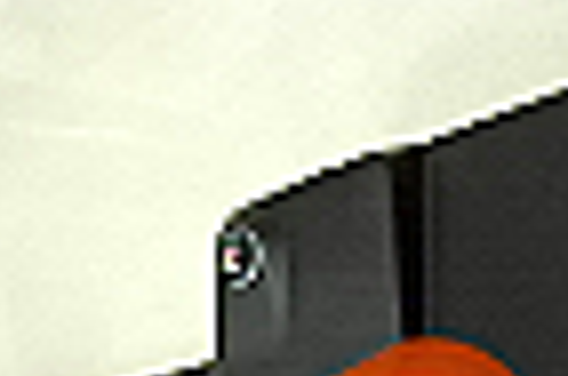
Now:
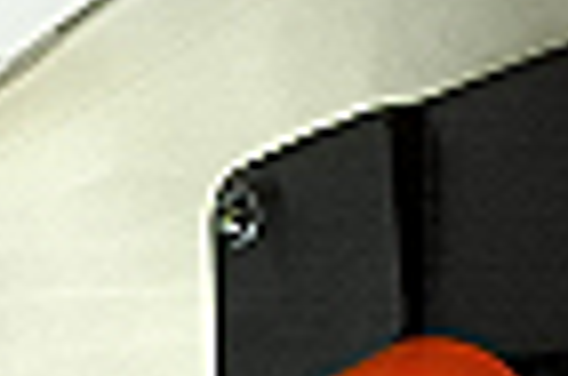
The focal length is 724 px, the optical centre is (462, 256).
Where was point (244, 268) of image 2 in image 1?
[244, 307]
